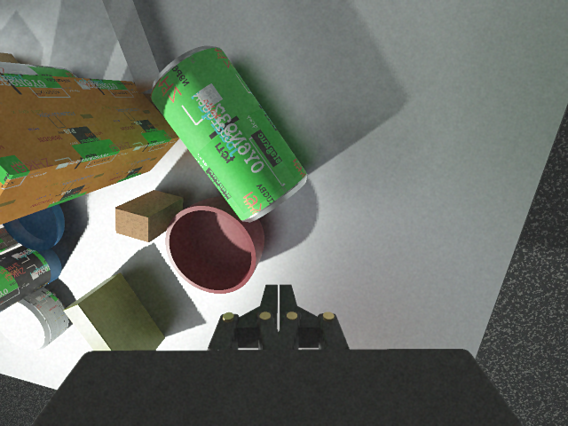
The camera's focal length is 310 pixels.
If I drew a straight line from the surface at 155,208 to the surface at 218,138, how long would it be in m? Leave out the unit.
0.107
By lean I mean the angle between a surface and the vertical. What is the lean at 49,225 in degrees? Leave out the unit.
90
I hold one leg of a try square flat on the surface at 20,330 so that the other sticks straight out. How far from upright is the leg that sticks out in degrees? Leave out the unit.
0
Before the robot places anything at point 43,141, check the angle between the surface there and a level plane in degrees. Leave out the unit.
90
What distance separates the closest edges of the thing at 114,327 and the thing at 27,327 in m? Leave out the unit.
0.089
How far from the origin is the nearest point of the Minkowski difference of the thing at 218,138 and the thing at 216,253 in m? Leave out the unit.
0.004
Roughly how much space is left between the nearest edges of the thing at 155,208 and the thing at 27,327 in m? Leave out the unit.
0.205
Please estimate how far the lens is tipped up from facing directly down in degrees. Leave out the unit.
24
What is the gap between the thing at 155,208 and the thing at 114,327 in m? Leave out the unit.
0.098
